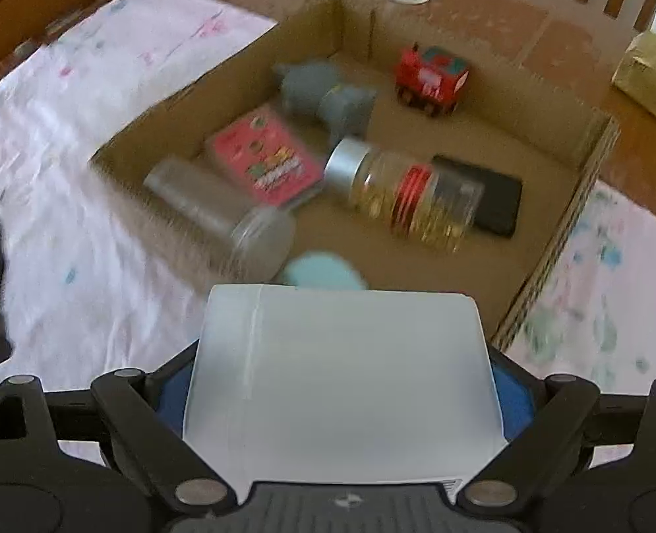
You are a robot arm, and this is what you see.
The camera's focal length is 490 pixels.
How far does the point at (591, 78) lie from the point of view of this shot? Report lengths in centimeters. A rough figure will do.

42 centimeters or so.

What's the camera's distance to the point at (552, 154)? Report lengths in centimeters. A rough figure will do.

The point at (552, 154) sits about 35 centimeters away.

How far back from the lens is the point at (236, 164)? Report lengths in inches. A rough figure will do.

13 inches or so.

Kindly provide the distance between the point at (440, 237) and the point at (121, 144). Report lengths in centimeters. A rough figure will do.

Somewhere around 20 centimeters.

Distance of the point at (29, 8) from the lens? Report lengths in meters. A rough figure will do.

It's roughly 0.49 meters from the lens.

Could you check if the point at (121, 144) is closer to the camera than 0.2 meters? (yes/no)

No.

